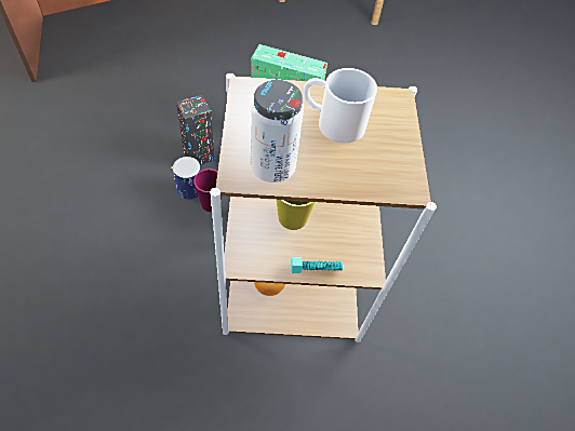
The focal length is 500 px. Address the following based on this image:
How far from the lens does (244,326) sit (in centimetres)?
124.8

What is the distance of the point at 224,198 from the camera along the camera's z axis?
1473mm

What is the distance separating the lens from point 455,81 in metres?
1.83

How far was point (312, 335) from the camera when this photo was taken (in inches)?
49.18

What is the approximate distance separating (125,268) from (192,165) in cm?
33.0

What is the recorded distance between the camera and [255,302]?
1286mm

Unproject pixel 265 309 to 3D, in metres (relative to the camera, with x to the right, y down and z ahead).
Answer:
(-0.057, 0.239, 1.278)

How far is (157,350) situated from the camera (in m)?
1.21

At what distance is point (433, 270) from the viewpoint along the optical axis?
1.39 meters

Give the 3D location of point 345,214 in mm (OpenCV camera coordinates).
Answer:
(126, -2, 1109)

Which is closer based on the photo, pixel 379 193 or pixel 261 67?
pixel 379 193

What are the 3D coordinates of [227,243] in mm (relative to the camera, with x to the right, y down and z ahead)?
(-125, 59, 1045)

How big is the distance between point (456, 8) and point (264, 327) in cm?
158.9

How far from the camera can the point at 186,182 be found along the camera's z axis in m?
1.39

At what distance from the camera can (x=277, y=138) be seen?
69.2 centimetres

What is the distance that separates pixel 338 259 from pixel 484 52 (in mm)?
1310

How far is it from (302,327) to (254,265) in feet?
1.03

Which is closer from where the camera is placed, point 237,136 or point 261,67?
point 237,136

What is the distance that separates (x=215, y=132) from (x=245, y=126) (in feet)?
2.62

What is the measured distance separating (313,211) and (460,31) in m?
1.30
